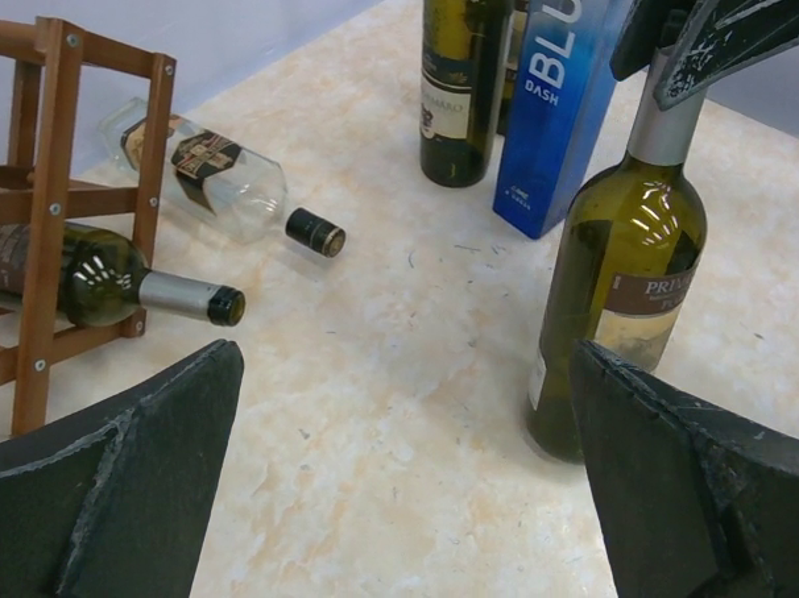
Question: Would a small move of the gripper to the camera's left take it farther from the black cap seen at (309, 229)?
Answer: no

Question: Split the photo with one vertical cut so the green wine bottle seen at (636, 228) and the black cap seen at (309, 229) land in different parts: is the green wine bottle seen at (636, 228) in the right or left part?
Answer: right

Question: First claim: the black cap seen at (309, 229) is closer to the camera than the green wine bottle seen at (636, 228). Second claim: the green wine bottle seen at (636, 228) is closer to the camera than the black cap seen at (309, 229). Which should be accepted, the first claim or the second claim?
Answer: the second claim

